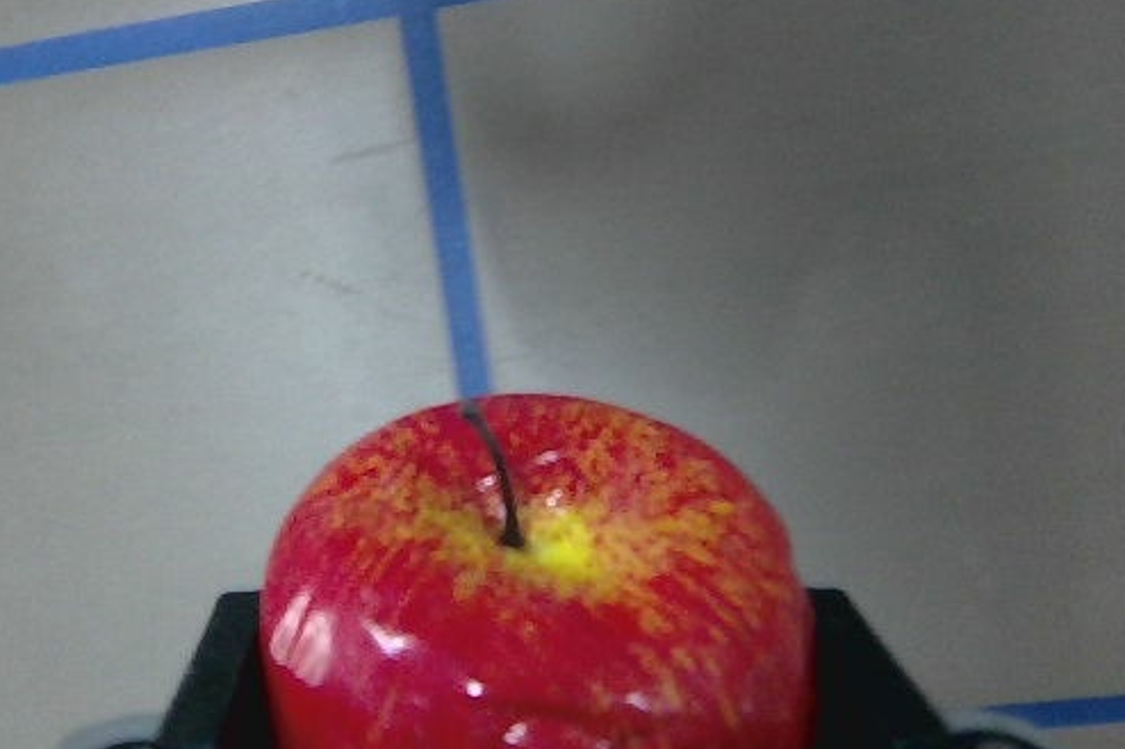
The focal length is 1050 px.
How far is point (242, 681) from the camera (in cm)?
12.7
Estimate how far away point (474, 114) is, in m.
0.281
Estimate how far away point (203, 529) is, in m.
0.323
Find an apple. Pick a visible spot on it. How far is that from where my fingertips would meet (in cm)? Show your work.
Where the fingertips would meet: pixel (538, 621), depth ≈ 16.0 cm
Apple: pixel (529, 590), depth ≈ 12.0 cm
Ahead = object depth - fingertip depth = 12.0 - 16.0 = -4.0 cm
Right of the fingertips ≈ -0.4 cm
Down from the fingertips ≈ -1.8 cm
Total distance = sqrt(ahead^2 + right^2 + down^2) = sqrt((-4.0)^2 + (-0.4)^2 + (-1.8)^2) = 4.4 cm
